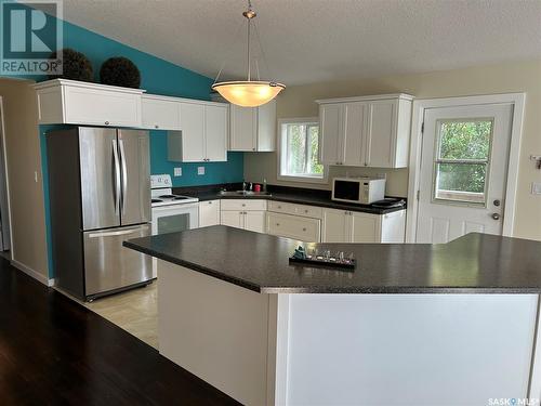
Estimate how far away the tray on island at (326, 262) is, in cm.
201.8
